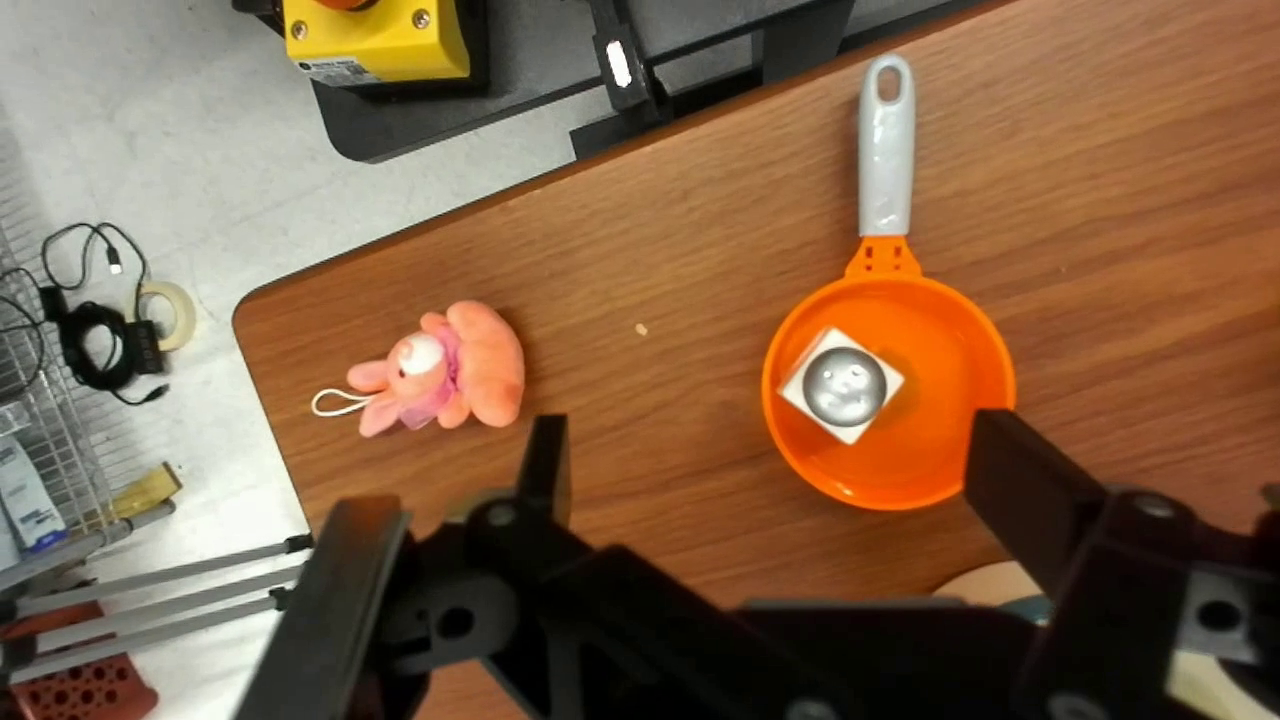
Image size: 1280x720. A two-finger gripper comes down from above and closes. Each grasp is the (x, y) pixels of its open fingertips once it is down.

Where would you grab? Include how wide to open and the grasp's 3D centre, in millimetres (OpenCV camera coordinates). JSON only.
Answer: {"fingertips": [[784, 282], [1011, 343]], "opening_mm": 90, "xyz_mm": [102, -19, 291]}

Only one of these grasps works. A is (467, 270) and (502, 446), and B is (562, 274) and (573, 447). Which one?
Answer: A

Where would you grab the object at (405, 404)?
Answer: [[420, 289], [451, 445]]

